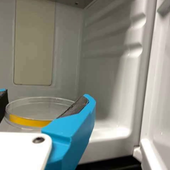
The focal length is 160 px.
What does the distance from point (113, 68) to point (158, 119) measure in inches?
5.73

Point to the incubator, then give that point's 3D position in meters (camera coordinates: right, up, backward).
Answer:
(107, 71), at (0.047, 0.029, -0.326)

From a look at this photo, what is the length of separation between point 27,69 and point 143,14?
0.319 m

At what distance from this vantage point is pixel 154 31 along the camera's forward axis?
7.77 inches

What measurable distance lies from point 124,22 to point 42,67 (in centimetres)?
25.8

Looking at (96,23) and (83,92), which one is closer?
(96,23)

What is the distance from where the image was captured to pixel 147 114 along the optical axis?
208 millimetres

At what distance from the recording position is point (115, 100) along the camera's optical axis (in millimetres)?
291

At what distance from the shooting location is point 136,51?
0.245 meters

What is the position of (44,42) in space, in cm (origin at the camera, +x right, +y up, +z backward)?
(-10.9, 11.6, -43.6)

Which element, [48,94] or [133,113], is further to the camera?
[48,94]

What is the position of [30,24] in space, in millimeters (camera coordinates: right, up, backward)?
(-142, 157, -418)

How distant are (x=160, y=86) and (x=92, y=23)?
278 mm

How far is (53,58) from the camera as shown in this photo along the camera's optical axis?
1.473ft

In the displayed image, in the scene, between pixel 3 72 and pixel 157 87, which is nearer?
pixel 157 87

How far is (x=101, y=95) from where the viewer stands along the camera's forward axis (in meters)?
0.346

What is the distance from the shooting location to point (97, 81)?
0.371 metres

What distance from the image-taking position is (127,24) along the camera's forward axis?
266 mm
